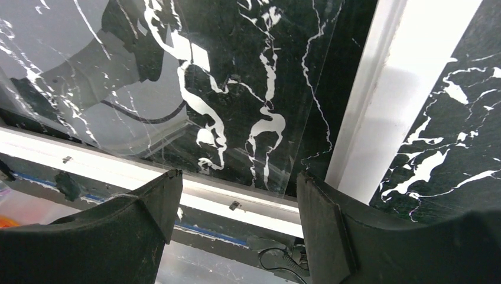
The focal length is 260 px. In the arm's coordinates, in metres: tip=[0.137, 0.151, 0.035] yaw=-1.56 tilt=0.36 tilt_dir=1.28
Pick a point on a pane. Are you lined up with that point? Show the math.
Pane: at (178, 83)
Going straight down, the gripper lands at: (251, 145)
Offset right in the image ~ -0.045 m
Offset up in the image ~ 0.037 m
Image right, in the arm's axes = (cos(yaw), sin(yaw)) = (cos(-1.56), sin(-1.56)) = (0.011, -1.000)
Image up, in the arm's axes = (-sin(yaw), cos(yaw)) = (1.000, 0.011)
Move = offset right * image right + offset up * image up = -0.045 * (0.011, -1.000) + 0.037 * (1.000, 0.011) = (0.037, 0.045) m
Target = tip + move = (0.137, 0.151) + (0.037, 0.045) = (0.174, 0.196) m
Distance to move = sqrt(0.037**2 + 0.045**2) = 0.058 m
Lined up (within 0.02 m)? 0.058 >= 0.02, so no
